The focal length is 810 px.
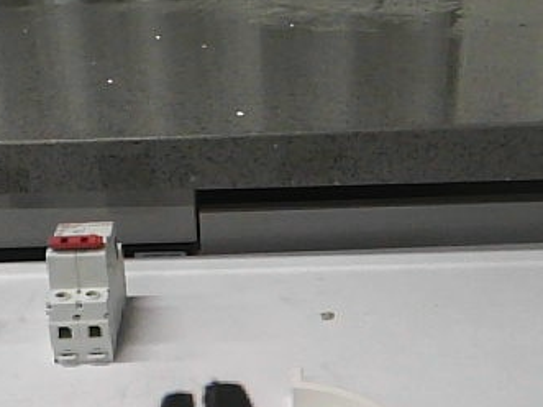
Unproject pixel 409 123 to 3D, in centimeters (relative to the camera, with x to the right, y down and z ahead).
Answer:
(9.1, -5.3, 55.3)

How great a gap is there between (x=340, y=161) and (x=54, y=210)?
20.5cm

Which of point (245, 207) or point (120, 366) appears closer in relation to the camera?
point (120, 366)

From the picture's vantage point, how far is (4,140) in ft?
1.771

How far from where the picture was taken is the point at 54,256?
1.489ft

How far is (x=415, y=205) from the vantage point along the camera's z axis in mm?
586

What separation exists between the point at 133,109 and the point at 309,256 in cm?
17.1

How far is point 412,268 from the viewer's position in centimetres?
57.0

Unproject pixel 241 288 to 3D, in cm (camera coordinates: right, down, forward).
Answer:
(-2.0, 5.7, 54.8)

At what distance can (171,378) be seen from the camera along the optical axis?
454 mm

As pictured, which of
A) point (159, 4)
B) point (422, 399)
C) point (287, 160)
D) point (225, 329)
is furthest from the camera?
point (159, 4)

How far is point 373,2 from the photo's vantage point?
993 mm

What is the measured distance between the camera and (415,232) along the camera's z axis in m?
0.595

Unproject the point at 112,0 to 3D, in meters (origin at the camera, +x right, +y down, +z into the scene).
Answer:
(-0.220, -0.279, 1.112)

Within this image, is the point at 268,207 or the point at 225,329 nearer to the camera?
the point at 225,329

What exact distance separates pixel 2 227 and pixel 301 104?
23.7 centimetres

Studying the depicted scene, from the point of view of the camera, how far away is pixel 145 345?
0.484m

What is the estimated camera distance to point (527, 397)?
1.440ft

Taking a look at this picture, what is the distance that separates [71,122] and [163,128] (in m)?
0.072

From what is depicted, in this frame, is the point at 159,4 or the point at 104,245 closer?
the point at 104,245

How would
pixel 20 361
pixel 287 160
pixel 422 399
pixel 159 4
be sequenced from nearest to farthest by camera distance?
pixel 422 399 < pixel 20 361 < pixel 287 160 < pixel 159 4

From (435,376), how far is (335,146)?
6.61 inches

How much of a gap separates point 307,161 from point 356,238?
0.081 meters
